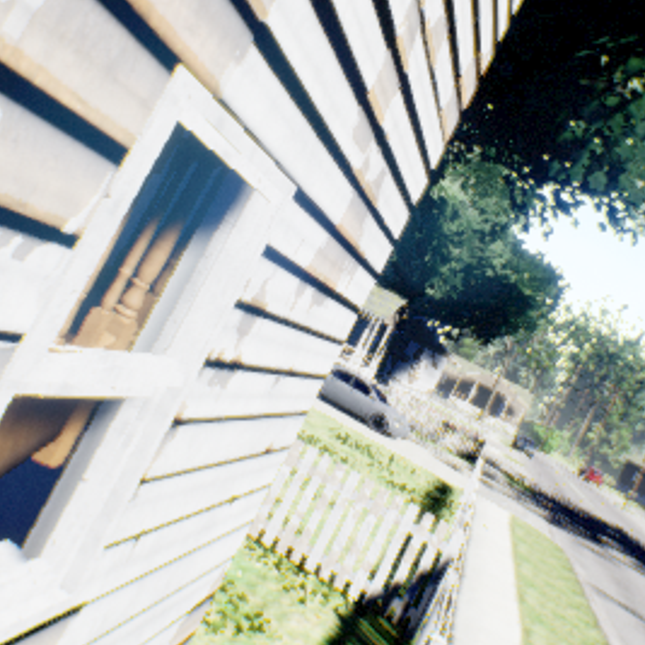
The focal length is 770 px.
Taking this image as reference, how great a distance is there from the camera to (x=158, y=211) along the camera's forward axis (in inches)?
192

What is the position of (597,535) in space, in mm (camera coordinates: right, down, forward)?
(12391, 9269, 34870)

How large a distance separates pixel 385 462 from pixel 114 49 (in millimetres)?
23416

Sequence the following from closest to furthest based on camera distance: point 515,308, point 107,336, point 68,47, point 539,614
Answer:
point 68,47 < point 107,336 < point 539,614 < point 515,308

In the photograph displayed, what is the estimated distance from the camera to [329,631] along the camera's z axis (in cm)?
942

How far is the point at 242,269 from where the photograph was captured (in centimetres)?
267

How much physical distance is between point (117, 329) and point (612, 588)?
76.5ft

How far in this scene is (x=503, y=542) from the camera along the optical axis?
803 inches

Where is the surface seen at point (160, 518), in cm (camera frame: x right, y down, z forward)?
(-62, 74, 320)

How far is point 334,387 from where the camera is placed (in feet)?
104

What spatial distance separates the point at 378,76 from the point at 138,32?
1.59m

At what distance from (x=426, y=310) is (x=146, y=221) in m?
61.1

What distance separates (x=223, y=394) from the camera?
10.4ft

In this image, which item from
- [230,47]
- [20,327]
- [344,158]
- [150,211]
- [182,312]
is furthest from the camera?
[150,211]

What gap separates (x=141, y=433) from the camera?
8.90 feet

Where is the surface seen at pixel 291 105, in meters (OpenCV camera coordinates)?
(-0.09, -0.69, 2.38)

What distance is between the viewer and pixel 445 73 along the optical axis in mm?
3904

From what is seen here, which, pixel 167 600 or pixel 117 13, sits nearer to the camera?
pixel 117 13

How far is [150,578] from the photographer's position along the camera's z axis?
3.48 m

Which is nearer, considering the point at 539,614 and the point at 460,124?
the point at 539,614

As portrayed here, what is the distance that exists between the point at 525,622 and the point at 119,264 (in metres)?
11.4

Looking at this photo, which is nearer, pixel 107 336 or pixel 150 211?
pixel 107 336

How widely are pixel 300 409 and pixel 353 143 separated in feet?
6.24
